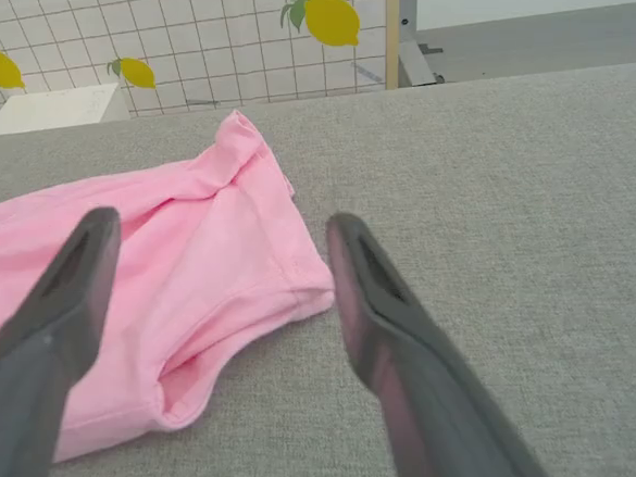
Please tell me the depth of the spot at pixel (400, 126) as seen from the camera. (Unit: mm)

345 millimeters

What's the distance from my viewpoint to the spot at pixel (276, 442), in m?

0.204 meters

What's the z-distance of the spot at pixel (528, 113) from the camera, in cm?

34.5 centimeters

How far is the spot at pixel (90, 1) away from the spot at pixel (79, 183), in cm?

62.5 centimeters

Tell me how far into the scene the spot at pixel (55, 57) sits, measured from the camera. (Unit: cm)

83.4 centimeters

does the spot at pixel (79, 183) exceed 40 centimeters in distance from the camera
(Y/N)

N

